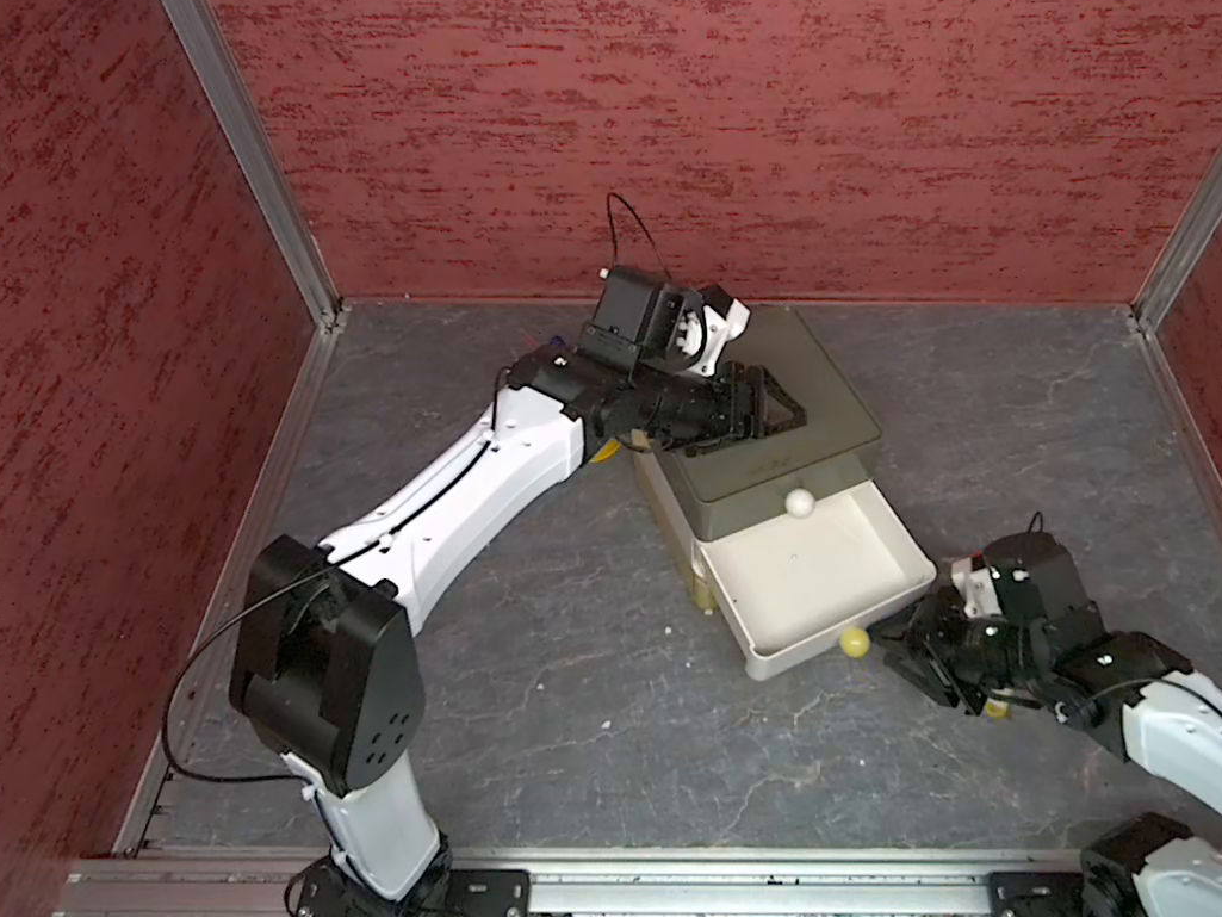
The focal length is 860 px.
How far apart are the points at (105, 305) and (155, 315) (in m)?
0.067
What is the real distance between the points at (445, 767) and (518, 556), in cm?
23.1
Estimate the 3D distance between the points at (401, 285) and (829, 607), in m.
0.779
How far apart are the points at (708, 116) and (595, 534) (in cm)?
51.1
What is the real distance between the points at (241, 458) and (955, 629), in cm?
85.1
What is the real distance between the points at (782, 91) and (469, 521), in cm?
68.7
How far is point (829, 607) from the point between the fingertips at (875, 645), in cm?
5.8
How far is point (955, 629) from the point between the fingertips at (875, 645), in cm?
10.9
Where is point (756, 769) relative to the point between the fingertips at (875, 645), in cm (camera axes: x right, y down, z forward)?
-11.6, 12.0, -0.3
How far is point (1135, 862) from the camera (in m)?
0.651
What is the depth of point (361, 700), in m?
0.452
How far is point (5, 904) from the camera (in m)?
0.704
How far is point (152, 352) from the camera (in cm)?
88.1
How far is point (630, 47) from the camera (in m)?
0.960
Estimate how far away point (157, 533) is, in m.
0.894
